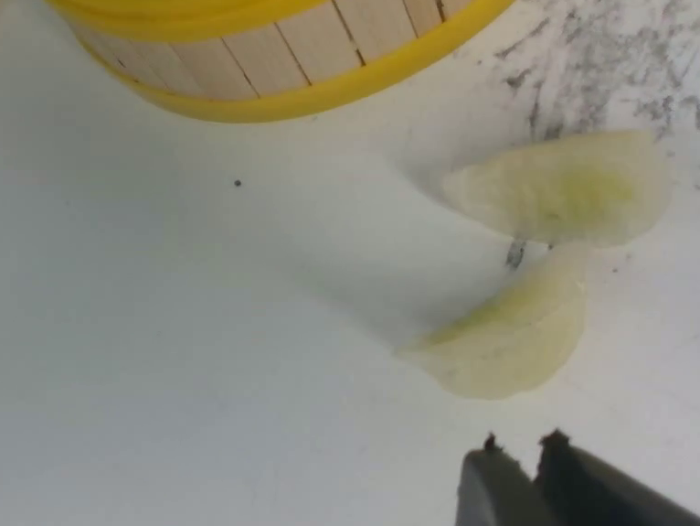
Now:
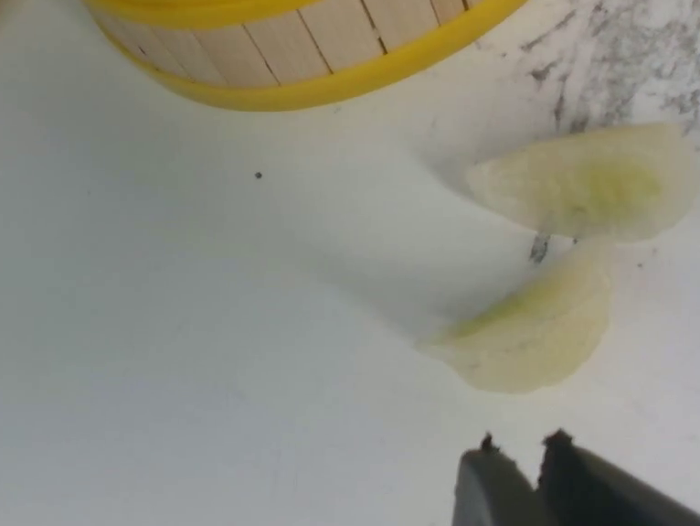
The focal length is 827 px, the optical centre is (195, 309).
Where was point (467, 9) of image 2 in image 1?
[444, 21]
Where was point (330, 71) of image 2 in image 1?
[309, 83]
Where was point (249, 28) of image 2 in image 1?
[227, 40]
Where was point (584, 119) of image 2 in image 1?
[558, 125]
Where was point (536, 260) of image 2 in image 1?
[513, 266]
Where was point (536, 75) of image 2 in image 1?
[511, 82]
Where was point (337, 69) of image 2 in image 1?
[316, 81]
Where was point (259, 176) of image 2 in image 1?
[238, 184]
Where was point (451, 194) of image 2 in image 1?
[429, 202]
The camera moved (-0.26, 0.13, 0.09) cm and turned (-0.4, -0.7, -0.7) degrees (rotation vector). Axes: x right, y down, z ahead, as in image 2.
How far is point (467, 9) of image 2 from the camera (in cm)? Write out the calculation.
Same point in image 1: (444, 21)
Lens distortion: small
With the camera's turn undone = (444, 21) rotated by (0.4, 0.7, 0.7) degrees = (459, 17)
Shift in x = 459 − 467 = -8 px, too small to triangulate
Depth by eye ≈ 26.9 cm
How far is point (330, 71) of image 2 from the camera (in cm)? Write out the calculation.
Same point in image 1: (309, 83)
Lens distortion: small
With the camera's turn undone = (309, 83) rotated by (0.4, 0.7, 0.7) degrees = (322, 78)
Shift in x = 322 − 330 = -8 px, too small to triangulate
Depth by eye ≈ 28.6 cm
